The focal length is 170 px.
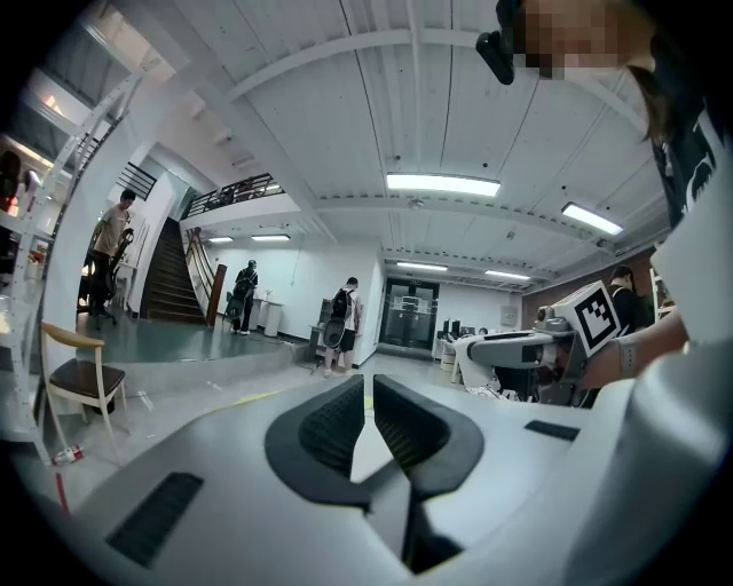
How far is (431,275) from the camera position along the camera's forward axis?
490.7 centimetres

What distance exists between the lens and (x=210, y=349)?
5.469ft

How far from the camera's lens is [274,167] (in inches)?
69.53

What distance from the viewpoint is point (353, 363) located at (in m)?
3.419

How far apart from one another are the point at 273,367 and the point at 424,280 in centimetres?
450.5

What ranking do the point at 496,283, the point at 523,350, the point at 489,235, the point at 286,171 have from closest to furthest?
the point at 523,350 < the point at 286,171 < the point at 489,235 < the point at 496,283

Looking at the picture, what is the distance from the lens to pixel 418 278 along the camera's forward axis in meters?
4.986

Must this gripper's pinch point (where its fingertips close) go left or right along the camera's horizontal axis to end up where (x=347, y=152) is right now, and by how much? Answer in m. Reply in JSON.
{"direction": "left", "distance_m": 0.240}

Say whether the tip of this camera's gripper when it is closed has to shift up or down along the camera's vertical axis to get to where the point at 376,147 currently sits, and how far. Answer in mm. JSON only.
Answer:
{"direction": "up", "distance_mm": 1734}

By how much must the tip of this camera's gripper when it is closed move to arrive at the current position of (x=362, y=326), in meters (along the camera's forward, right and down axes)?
(3.445, -0.092, 0.669)

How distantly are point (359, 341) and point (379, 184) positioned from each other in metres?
2.888

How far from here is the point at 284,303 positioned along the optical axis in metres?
3.898

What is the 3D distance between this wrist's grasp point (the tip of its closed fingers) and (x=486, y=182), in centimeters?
207.8

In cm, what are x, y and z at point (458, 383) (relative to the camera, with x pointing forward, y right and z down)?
(309.4, 191.0, 190.9)

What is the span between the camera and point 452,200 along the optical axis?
7.496ft

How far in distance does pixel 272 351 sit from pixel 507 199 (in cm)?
419.8

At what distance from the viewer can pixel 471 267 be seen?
4.040 metres

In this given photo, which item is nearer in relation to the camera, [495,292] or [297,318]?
[297,318]

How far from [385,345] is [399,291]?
1.695m

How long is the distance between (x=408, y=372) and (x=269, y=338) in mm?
3050

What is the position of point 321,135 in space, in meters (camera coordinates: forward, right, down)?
(1.549, -0.519, -1.804)

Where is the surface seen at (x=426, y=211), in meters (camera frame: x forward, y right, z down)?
(2.378, 0.901, -1.219)

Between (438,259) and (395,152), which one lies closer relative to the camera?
(395,152)

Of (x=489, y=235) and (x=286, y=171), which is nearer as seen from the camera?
(x=286, y=171)

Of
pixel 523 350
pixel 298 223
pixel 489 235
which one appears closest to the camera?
pixel 523 350

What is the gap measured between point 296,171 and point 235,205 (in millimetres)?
2487

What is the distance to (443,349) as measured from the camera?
4301mm
